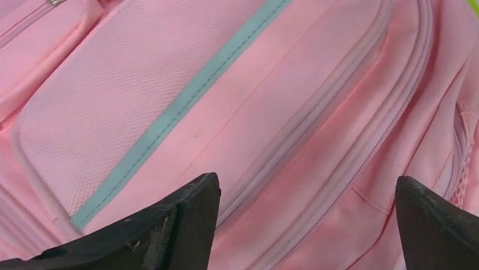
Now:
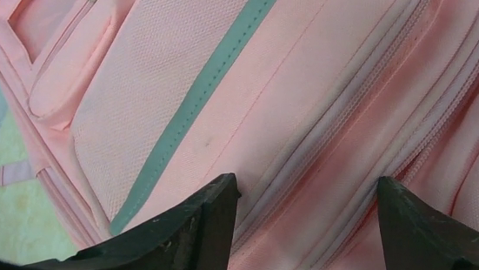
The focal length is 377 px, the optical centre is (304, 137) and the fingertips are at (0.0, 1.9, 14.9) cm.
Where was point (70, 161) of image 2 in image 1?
[3, 160]
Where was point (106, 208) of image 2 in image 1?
[66, 200]
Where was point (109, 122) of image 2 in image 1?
[76, 117]
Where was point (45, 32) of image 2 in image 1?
out of view
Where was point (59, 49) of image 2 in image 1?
[4, 44]
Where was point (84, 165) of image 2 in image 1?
[35, 158]
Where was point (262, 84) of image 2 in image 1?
[252, 88]
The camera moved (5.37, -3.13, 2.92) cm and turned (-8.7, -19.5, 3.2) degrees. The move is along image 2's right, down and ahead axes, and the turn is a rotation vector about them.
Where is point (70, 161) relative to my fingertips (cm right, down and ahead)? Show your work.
In image 1: (3, 160)
Lens distortion: small
Corrected for the turn = (3, 160) rotated by (8.7, 19.5, -3.2) degrees = (173, 114)
Parallax in x = 173 - 70 = 103 px
Pixels from centre = 173 - 304 = -131 px
Depth = (focal length × move right - pixels from centre × move ahead) / parallax = (377 × 5.37 - (-131) × 2.92) / 103 = (2024.49 - (-382.52)) / 103 = 2407.01 / 103 = 23.4 cm
Right of the camera = (x - centre x) × depth / focal length = (70 - 304) × 23.4 / 377 = -14.5 cm
Down from the camera = (y - centre y) × depth / focal length = (161 - 137) × 23.4 / 377 = 1.5 cm
From the fingertips = (right, down, depth) - fingertips = (-14.5, 1.5, 23.4) - (0.0, 1.9, 14.9) = (-14.5, -0.4, 8.5) cm
If I closed now, would that point be between the fingertips? no
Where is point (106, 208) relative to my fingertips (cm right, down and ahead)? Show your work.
In image 1: (66, 200)
Lens distortion: small
Corrected for the turn = (66, 200) rotated by (8.7, 19.5, -3.2) degrees = (222, 145)
Parallax in x = 222 - 106 = 116 px
Pixels from centre = 222 - 304 = -82 px
Depth = (focal length × move right - pixels from centre × move ahead) / parallax = (377 × 5.37 - (-82) × 2.92) / 116 = (2024.49 - (-239.44)) / 116 = 2263.93 / 116 = 19.5 cm
Right of the camera = (x - centre x) × depth / focal length = (106 - 304) × 19.5 / 377 = -10.2 cm
Down from the camera = (y - centre y) × depth / focal length = (208 - 137) × 19.5 / 377 = 3.7 cm
From the fingertips = (right, down, depth) - fingertips = (-10.2, 3.7, 19.5) - (0.0, 1.9, 14.9) = (-10.2, 1.8, 4.6) cm
If I closed now, would that point be between the fingertips? no
